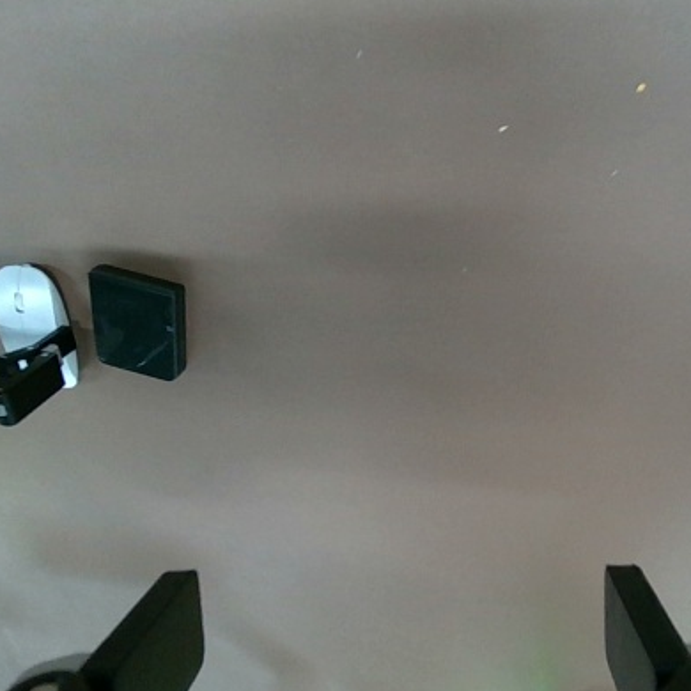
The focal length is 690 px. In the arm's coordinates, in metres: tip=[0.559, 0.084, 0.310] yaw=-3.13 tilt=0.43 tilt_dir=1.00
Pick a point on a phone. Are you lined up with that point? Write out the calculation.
Phone: at (140, 323)
Spot straight below the gripper: (544, 207)
Error right in the image ≈ -0.298 m
Error up in the image ≈ -0.100 m
Image right, in the arm's axes = (cos(yaw), sin(yaw)) = (cos(-3.13), sin(-3.13)) = (-1.000, -0.012)
Image up, in the arm's axes = (-sin(yaw), cos(yaw)) = (0.012, -1.000)
Move = error right × image right + error up × image up = -0.298 × (-1.000, -0.012) + (-0.100) × (0.012, -1.000) = (0.297, 0.104) m
Goal = tip + move = (0.559, 0.084) + (0.297, 0.104) = (0.856, 0.188) m
Length of the move = √(0.297² + 0.104²) = 0.315 m
Lined up (within 0.02 m)? 0.315 ≥ 0.02, so no
